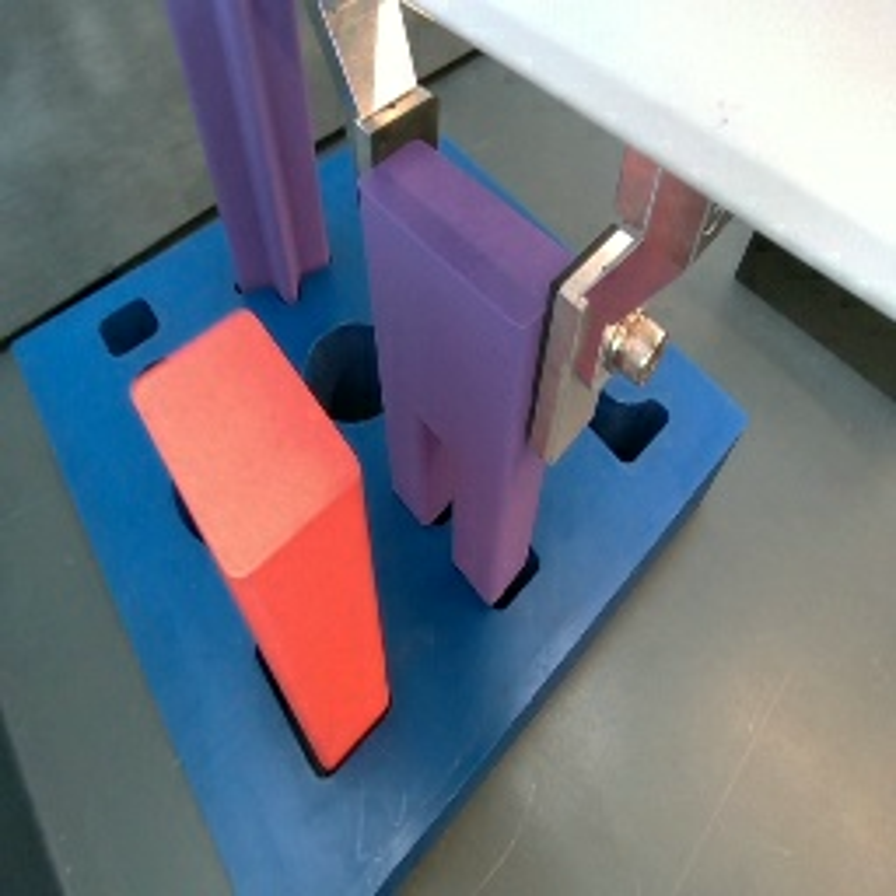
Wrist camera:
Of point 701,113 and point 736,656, point 736,656 is lower.
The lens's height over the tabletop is 22.9 centimeters.
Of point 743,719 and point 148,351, point 743,719 is lower.
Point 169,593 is 4.9 centimeters above the tabletop.
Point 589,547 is 4.9 centimeters above the tabletop.
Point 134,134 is 4.0 centimeters above the tabletop.
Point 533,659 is 4.9 centimeters above the tabletop.
